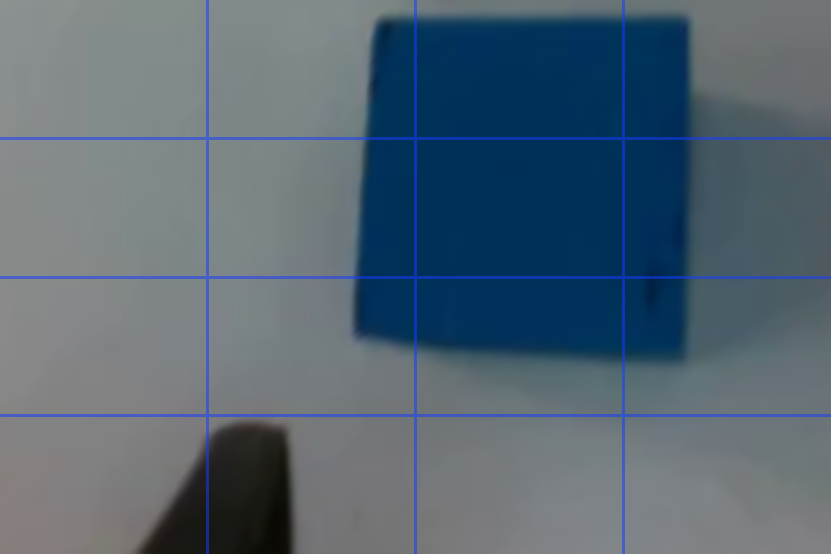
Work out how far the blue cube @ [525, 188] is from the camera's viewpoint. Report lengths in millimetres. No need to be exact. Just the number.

221

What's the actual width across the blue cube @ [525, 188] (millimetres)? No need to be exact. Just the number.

51

